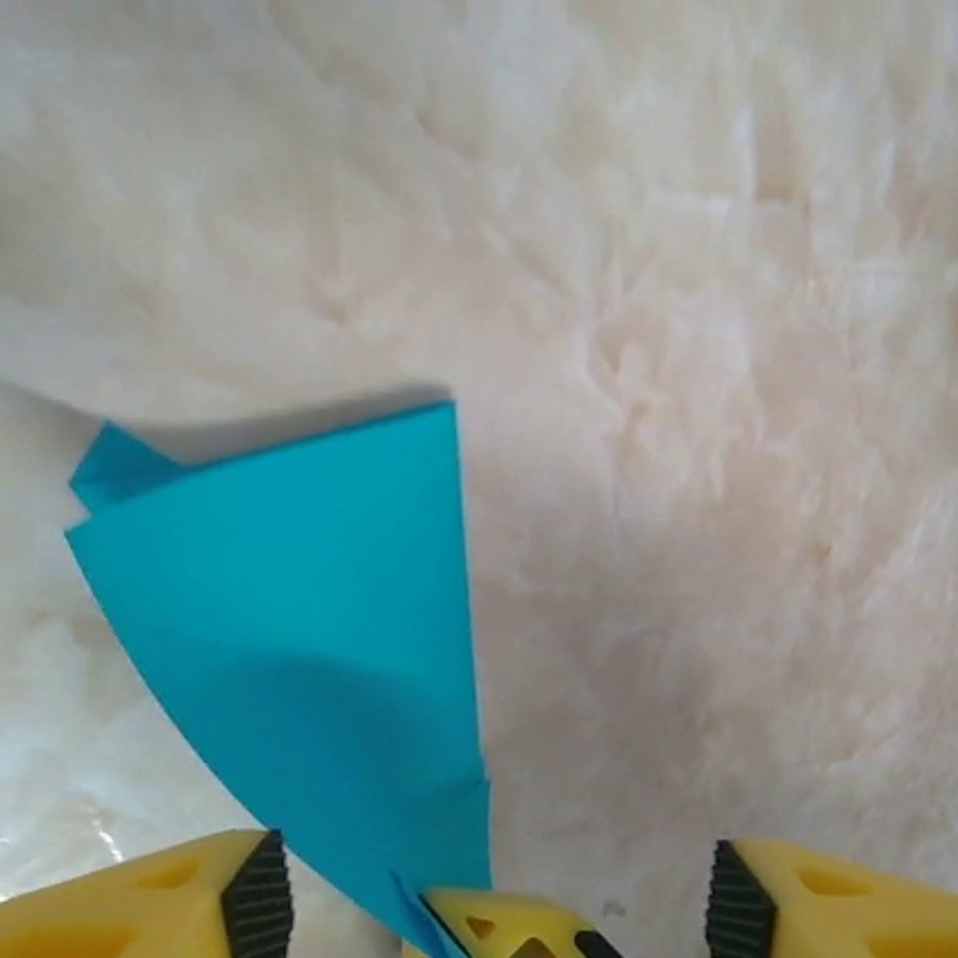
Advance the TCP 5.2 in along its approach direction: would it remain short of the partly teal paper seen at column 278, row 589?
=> no
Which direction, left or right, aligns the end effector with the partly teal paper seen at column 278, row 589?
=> left
